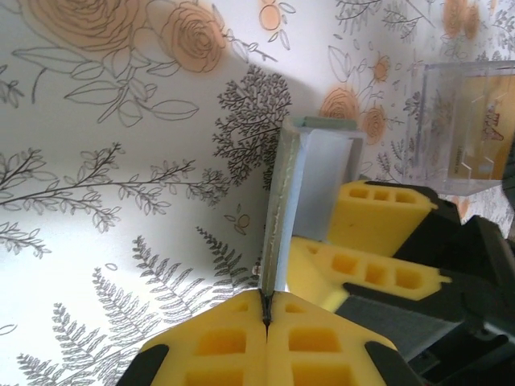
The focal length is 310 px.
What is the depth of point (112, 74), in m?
0.113
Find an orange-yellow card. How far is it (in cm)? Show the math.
Position in the image: (479, 121)
Edges: (478, 178), (490, 75)
Size in pixels = √((490 − 478)² + (178 − 75)²) = 104 px
True size ≈ 8.4 cm
Distance = focal length × true size / size in pixels = 310 × 8.4 / 104 = 25.0 cm
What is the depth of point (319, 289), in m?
0.120
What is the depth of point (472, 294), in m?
0.108
